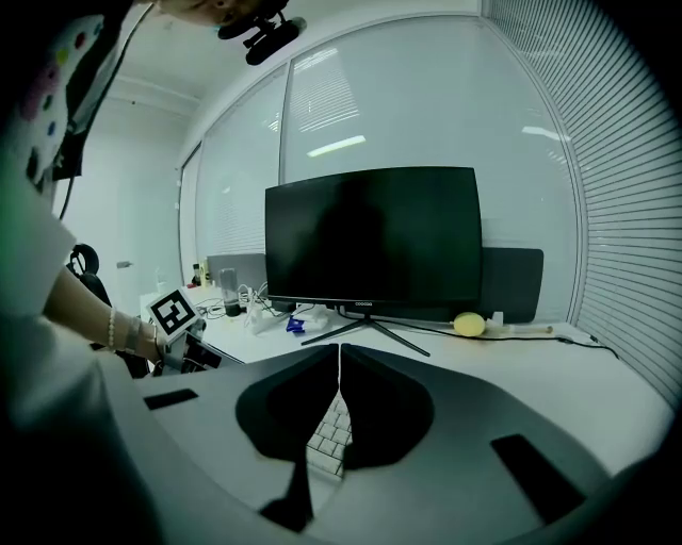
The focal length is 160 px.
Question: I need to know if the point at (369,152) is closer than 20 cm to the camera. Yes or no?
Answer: no

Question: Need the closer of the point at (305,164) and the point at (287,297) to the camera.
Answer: the point at (287,297)

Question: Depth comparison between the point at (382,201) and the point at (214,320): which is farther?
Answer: the point at (214,320)

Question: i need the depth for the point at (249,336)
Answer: about 45.9 cm

